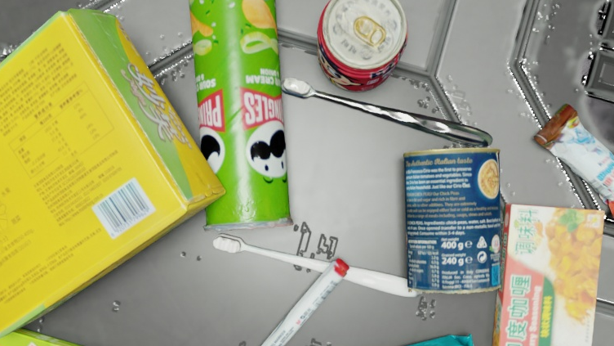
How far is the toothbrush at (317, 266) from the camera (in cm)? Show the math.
Edge pixels: (214, 241), (417, 292)
True span across the view ≈ 17.4 cm
Span in the image = √((417 - 214)² + (292 - 241)²) = 209 px
Focal length ≈ 750 px
Distance from the camera = focal length · true span / span in the image = 750 · 17.4 / 209 = 62.4 cm
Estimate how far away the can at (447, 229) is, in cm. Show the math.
Edge pixels: (451, 147), (451, 293)
True span across the view ≈ 11.5 cm
Span in the image = 293 - 147 = 146 px
Distance from the camera = focal length · true span / span in the image = 750 · 11.5 / 146 = 59.1 cm
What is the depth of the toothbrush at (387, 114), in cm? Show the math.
Edge pixels: (281, 85), (492, 142)
True span across the view ≈ 17.9 cm
Span in the image = √((492 - 281)² + (142 - 85)²) = 219 px
Distance from the camera = focal length · true span / span in the image = 750 · 17.9 / 219 = 61.3 cm
